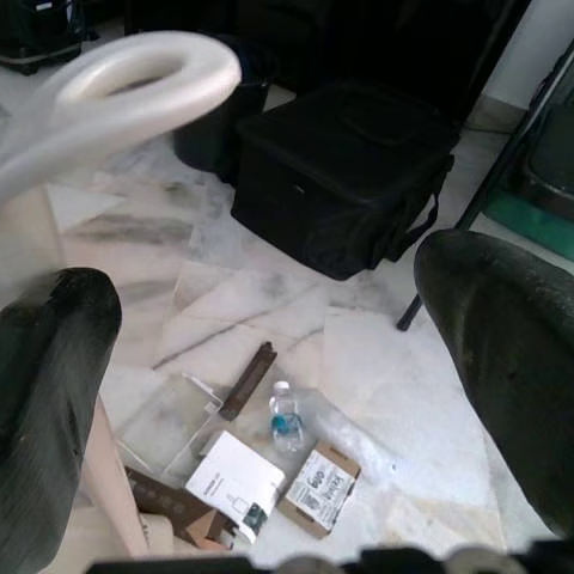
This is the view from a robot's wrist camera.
[request] Need the small printed box's length.
A) 127 millimetres
B) 66 millimetres
[reply] A
[request] Depth of the small printed box from the viewer?
A) 355 millimetres
B) 84 millimetres
C) 728 millimetres
D) 173 millimetres
[reply] C
[request] Would a 60 millimetres slot accommodate the small printed box widthwise?
A) Yes
B) No
[reply] B
[request] From this photo, how wide is the white carton?
A) 126 millimetres
B) 258 millimetres
[reply] A
[request] What depth would a depth sensor at the camera report for the white carton?
A) 733 millimetres
B) 434 millimetres
[reply] A
